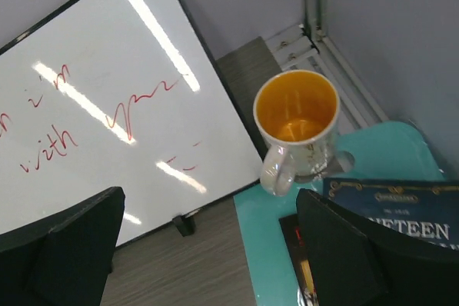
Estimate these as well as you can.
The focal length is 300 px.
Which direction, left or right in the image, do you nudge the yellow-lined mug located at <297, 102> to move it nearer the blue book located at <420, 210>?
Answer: Right
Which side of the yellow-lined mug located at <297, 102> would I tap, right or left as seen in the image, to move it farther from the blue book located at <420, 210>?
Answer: Right
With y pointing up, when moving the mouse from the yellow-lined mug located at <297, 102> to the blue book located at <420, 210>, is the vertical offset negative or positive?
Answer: Negative
